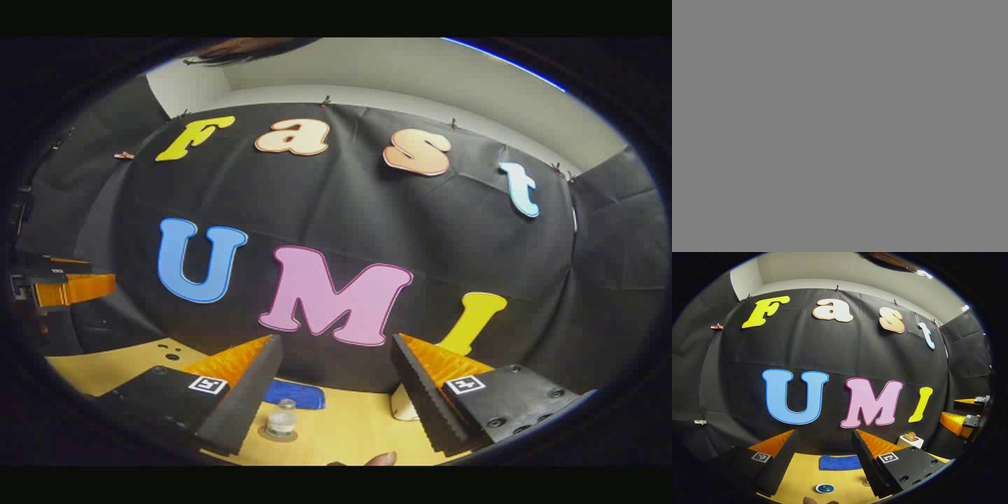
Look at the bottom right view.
- I need to know which is nearer the camera, the spot at <772, 432> or the spot at <851, 307>.
- the spot at <772, 432>
- Tell me how far into the scene the spot at <742, 325> sits, measured from the camera. No need to be exact.
- 44 centimetres
- what depth is the spot at <781, 366> at
No need to be exact.
- 49 centimetres
- What is the distance between the camera and the spot at <771, 303>? No need to be exact.
- 50 centimetres
- Could you estimate how far the spot at <826, 387> is from the camera? No need to be exact.
- 53 centimetres
- Estimate, in the real 3D scene, the distance from the spot at <772, 432> to the spot at <826, 387>. No need to be exact.
- 46 centimetres
- Work out how far the spot at <781, 366> is from the camera's viewpoint. No need to be exact.
- 48 centimetres
